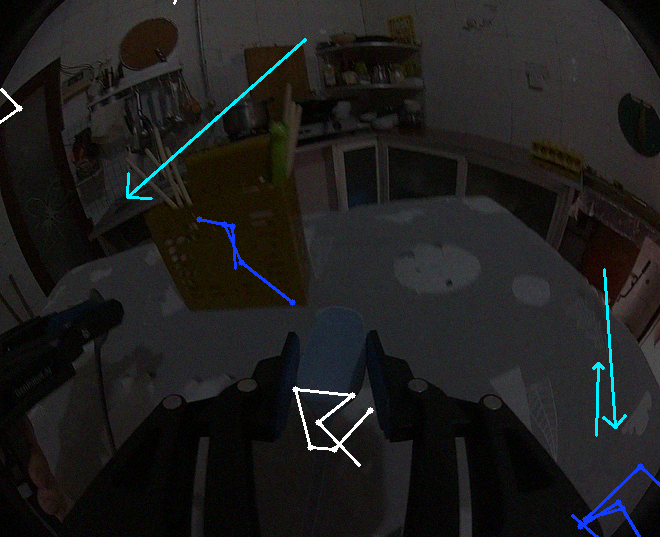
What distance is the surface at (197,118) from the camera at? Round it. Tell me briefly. Around 1.13 m.
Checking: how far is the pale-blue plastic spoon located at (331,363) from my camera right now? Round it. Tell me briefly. Estimated at 0.11 m.
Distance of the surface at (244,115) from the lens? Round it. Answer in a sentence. That's 1.01 m.
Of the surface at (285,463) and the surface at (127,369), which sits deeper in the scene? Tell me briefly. the surface at (127,369)
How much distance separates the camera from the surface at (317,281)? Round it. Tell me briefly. Approximately 0.29 m.
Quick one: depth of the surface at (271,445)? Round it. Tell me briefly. Approximately 0.15 m.
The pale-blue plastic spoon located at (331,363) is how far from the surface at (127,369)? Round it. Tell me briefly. Just about 0.26 m.
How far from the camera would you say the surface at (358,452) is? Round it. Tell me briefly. About 0.14 m from the camera.
